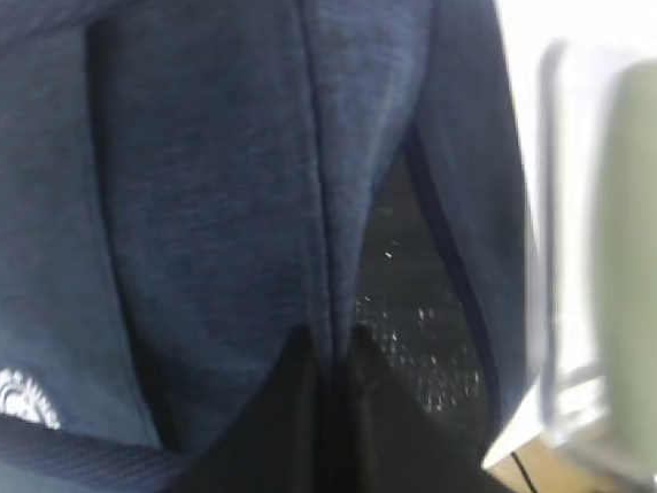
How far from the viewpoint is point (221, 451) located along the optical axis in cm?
7.6

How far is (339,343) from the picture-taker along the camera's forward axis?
0.107m

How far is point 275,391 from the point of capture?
3.58 inches

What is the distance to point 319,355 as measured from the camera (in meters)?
0.104

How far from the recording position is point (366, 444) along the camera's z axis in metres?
0.077

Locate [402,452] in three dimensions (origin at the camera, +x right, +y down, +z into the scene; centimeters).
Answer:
(1.0, 2.7, 7.5)

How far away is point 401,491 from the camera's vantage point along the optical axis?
6.6 cm

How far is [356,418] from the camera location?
0.084 meters

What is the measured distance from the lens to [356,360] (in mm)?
101

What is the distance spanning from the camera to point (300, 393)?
3.55 inches
